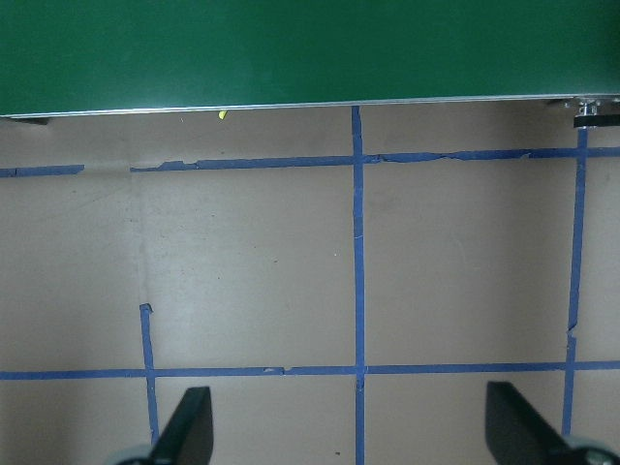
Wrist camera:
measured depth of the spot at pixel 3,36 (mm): 407
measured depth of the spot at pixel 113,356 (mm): 526
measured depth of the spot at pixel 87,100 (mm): 411
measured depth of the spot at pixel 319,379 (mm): 522
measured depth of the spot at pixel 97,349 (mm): 525
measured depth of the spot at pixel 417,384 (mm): 519
